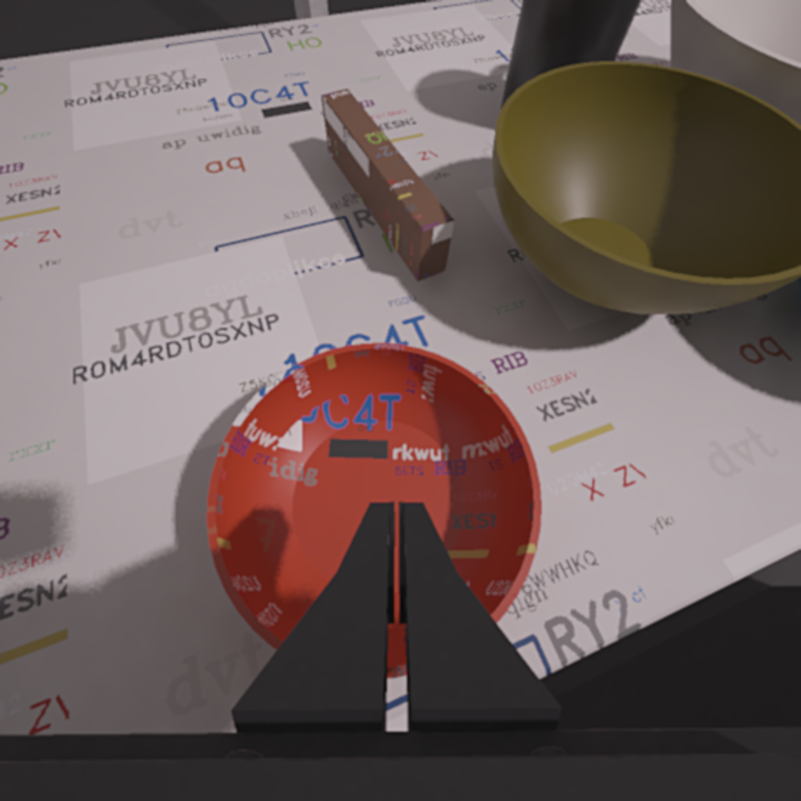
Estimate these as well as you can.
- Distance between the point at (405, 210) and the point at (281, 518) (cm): 16.1 centimeters
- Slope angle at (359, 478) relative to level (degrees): 0 degrees
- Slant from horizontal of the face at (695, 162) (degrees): 55 degrees
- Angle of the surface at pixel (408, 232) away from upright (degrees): 0 degrees
